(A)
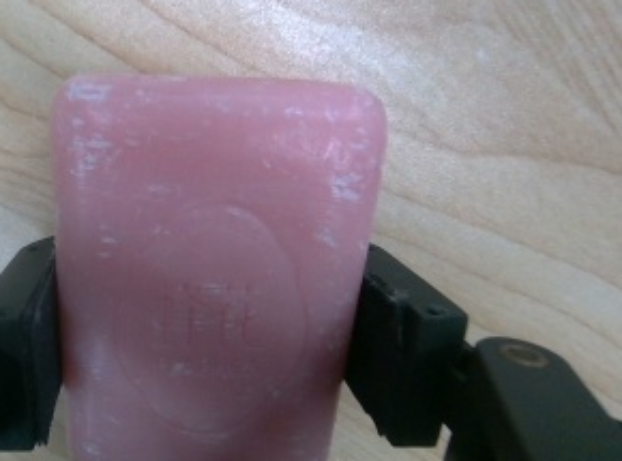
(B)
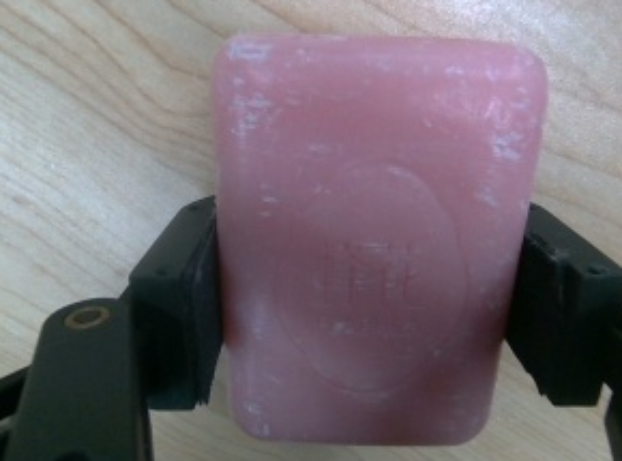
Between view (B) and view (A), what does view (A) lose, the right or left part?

left

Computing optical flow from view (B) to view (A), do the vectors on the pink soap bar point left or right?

left

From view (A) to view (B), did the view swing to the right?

no

